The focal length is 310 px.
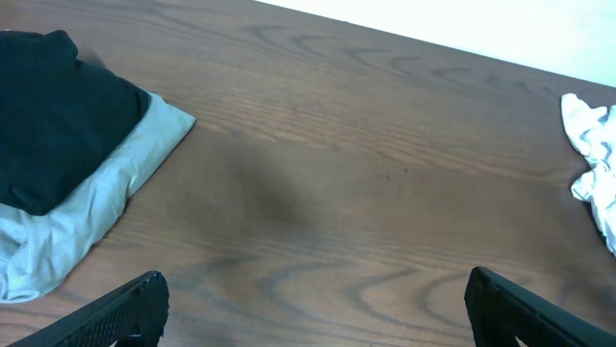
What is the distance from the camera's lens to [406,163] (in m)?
0.526

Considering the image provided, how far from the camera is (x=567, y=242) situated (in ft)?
1.719

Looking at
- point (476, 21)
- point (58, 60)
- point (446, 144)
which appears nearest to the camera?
point (58, 60)

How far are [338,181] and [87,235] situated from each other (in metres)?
0.322

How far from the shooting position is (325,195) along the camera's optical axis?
46.1 cm

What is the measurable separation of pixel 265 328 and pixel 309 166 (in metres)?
0.230

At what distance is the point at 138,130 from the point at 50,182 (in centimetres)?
11.7

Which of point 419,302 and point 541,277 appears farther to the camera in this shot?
point 541,277

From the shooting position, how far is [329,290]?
1.294 feet

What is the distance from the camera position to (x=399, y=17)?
26.63 inches

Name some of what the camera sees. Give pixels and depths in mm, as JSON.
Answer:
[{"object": "folded black garment", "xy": [48, 116], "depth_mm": 314}]

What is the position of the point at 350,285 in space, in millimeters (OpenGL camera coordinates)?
(53, -144, -404)

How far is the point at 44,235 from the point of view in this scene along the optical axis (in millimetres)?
314

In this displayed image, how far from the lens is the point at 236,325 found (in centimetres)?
35.2

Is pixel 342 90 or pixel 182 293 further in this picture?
pixel 342 90

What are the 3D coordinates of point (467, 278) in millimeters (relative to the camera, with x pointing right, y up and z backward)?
(227, -150, -447)

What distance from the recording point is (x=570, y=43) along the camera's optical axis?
28.49 inches

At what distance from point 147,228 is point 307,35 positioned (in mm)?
469
